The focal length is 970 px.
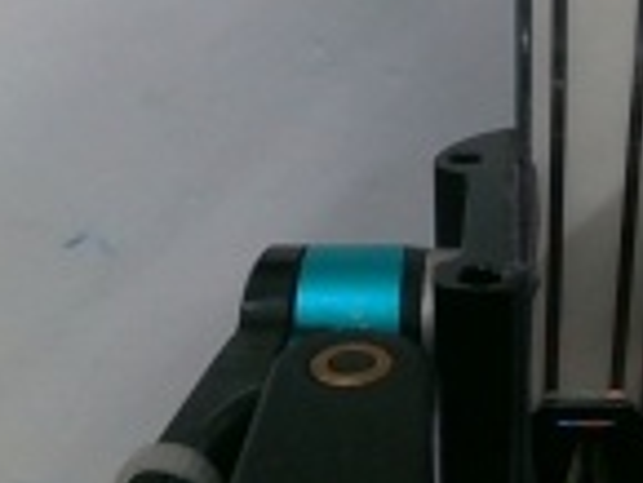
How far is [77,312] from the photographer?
5.42 inches

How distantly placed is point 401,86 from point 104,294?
1.91 inches

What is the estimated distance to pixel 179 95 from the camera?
0.447 feet

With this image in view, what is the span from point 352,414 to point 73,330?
79 mm

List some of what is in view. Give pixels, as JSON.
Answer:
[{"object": "flat clear keychain tag", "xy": [600, 37]}]

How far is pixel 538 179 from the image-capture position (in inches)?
3.50

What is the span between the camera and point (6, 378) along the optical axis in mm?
140

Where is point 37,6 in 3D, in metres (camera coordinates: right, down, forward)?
(-0.039, -0.033, 0.142)

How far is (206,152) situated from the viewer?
5.30 inches

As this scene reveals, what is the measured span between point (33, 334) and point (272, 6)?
55 mm

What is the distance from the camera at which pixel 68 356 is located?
138mm

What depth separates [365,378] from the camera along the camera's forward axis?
2.76 inches

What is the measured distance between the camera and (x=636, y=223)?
0.09 m

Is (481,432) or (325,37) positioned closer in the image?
(481,432)

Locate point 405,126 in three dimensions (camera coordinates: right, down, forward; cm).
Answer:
(1.2, -1.5, 12.8)

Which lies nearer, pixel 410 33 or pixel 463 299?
pixel 463 299

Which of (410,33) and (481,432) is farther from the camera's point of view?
(410,33)
